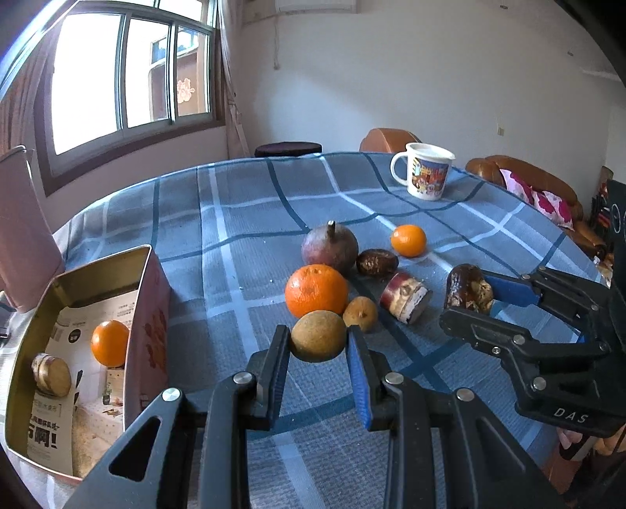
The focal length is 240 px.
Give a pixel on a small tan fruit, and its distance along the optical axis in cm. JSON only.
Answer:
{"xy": [361, 313], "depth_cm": 16.1}

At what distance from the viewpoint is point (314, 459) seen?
0.098m

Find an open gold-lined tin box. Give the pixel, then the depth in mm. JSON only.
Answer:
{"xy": [151, 298], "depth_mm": 149}

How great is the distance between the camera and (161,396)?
2.42 inches

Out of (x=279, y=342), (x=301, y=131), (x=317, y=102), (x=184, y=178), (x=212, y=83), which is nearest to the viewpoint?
(x=279, y=342)

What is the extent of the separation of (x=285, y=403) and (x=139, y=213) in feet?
1.181

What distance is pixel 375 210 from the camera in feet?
1.158

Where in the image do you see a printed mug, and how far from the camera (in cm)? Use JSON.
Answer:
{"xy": [425, 170], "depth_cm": 38.1}

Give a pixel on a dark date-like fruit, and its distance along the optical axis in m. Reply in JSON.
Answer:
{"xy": [376, 262], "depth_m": 0.210}

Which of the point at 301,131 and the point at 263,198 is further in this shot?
the point at 301,131

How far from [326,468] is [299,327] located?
3.11 inches

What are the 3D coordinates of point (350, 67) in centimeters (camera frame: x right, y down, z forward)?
(34.8, -200.6, 173.7)

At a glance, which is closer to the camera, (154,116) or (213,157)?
(154,116)

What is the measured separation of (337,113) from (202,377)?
2.576m

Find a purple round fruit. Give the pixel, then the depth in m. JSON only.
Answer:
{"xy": [330, 247], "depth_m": 0.199}

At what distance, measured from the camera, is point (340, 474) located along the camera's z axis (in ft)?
0.296

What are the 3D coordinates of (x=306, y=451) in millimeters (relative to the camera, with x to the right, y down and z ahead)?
(-5, 96, 101)

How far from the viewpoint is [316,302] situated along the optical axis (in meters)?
0.163

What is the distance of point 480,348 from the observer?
9.8 cm

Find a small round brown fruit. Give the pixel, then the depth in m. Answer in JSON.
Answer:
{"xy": [319, 343], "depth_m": 0.106}

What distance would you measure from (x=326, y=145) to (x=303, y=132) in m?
0.288

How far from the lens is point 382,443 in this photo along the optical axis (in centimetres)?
10.5

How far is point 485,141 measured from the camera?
1.914 m
